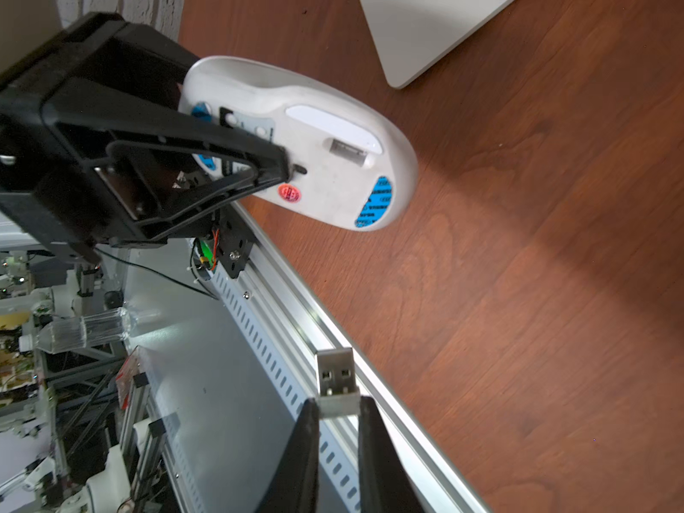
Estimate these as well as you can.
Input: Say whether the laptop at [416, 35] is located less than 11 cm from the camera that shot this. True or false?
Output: False
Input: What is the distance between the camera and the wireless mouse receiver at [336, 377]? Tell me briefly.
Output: The wireless mouse receiver at [336, 377] sits about 9.6 cm away.
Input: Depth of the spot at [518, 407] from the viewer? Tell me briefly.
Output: Close to 18.6 cm.
